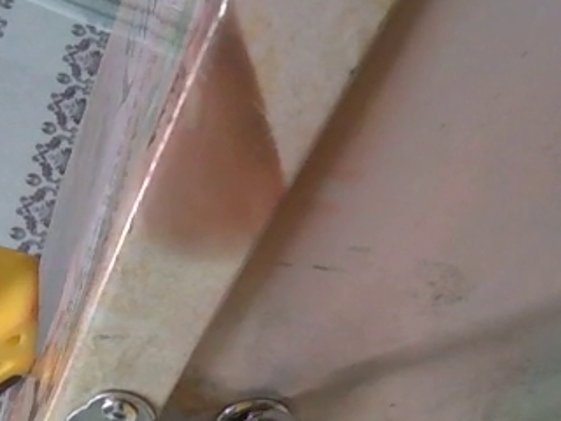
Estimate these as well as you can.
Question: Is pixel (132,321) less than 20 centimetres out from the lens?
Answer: yep

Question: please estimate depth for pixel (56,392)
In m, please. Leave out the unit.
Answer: 0.095

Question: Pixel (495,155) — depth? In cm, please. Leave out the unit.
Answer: 7.4

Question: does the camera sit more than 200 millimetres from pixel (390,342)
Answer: nope

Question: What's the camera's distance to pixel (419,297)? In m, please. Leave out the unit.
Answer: 0.088

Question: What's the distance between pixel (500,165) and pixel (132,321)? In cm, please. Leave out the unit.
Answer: 4.7

